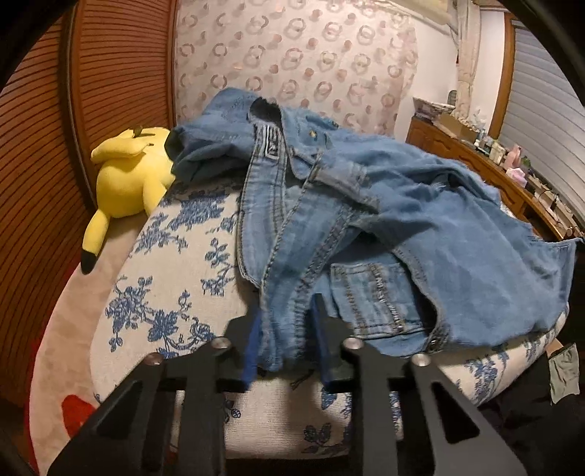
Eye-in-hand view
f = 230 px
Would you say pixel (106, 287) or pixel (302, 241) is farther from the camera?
Pixel (106, 287)
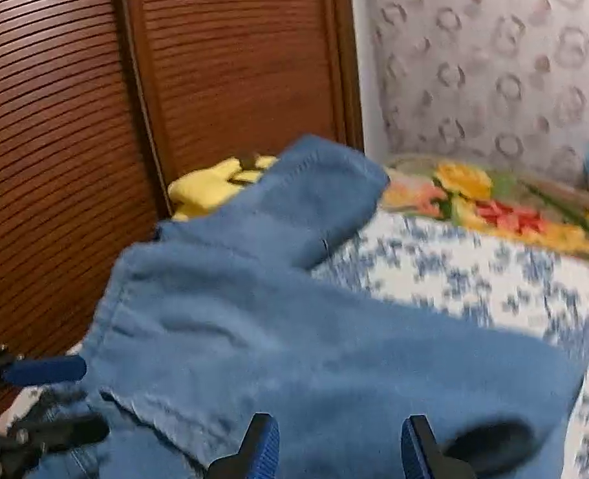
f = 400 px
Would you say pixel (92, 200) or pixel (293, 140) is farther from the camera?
Pixel (293, 140)
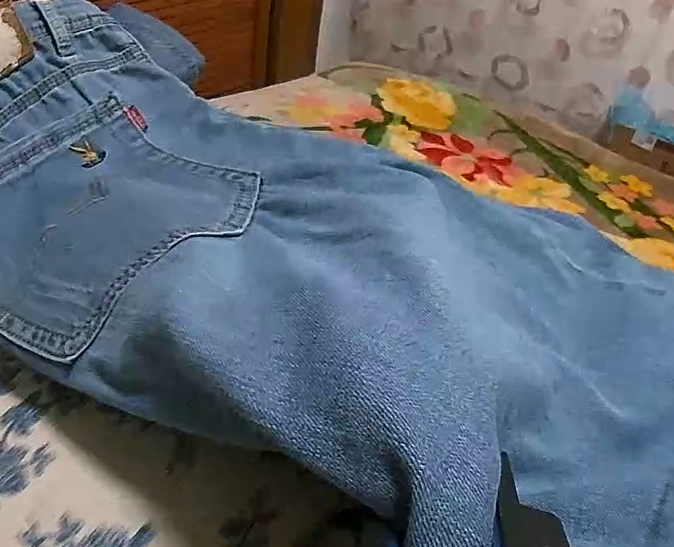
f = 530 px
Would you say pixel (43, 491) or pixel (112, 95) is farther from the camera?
Pixel (112, 95)
